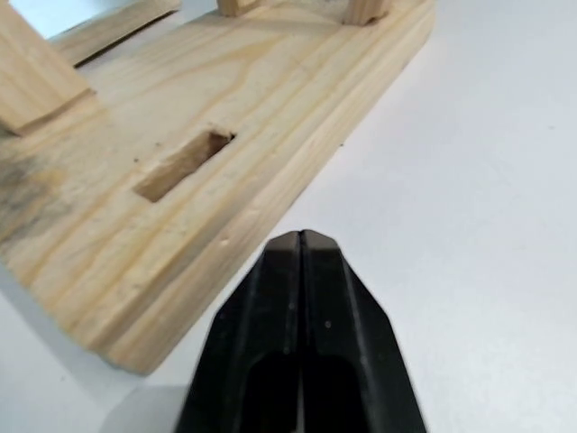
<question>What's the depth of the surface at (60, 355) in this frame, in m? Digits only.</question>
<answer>0.084</answer>
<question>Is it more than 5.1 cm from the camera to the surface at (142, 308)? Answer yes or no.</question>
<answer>Yes</answer>
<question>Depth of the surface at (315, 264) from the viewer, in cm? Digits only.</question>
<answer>7.8</answer>
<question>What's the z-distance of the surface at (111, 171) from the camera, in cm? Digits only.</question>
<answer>10.0</answer>
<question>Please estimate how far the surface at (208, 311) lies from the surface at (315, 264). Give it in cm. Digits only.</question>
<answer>4.0</answer>
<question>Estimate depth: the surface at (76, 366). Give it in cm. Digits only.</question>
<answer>8.1</answer>
